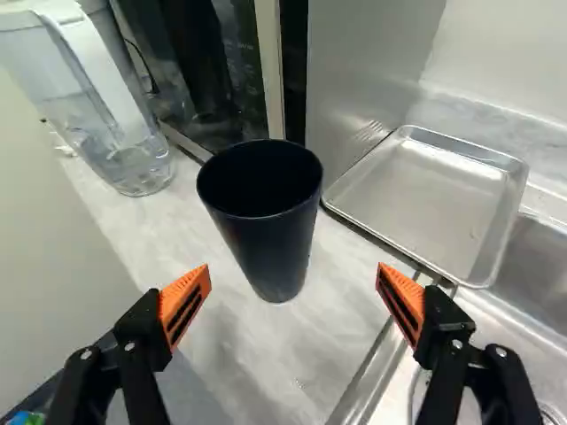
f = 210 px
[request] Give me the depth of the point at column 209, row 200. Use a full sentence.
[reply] The range from the camera to the point at column 209, row 200 is 15.2 cm.
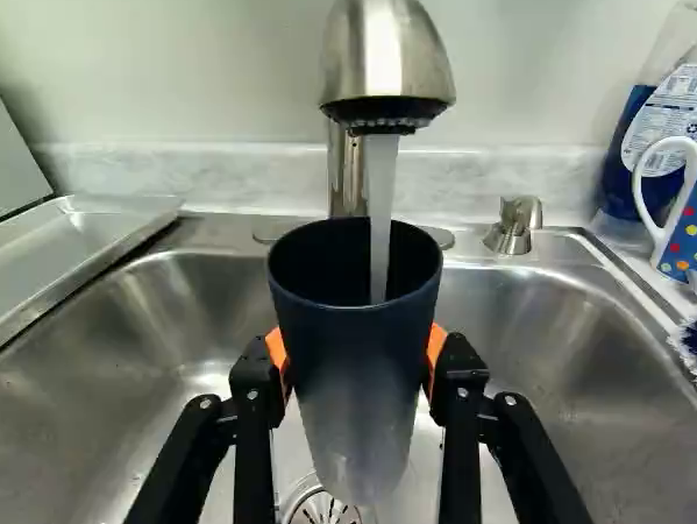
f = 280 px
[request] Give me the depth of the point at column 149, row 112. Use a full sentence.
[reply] The range from the camera to the point at column 149, row 112 is 41.8 cm.
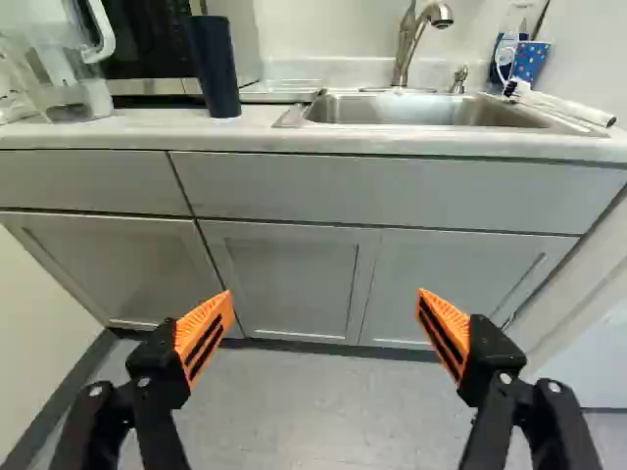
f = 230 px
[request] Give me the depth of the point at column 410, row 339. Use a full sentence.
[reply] The range from the camera to the point at column 410, row 339 is 79.9 cm.
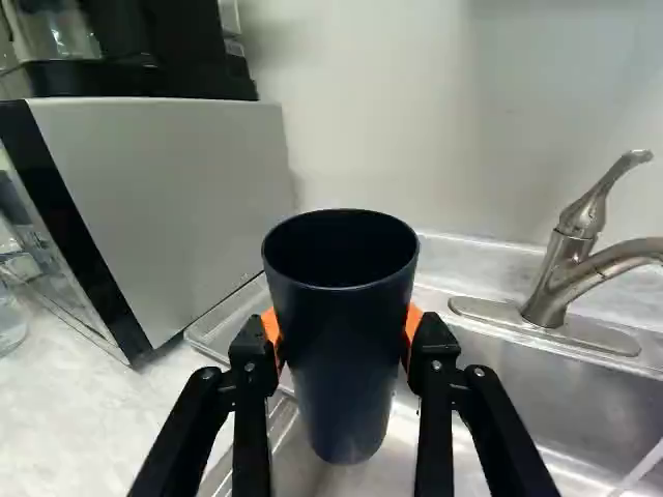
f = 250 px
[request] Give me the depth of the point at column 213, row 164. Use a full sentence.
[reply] The range from the camera to the point at column 213, row 164 is 35.5 cm.
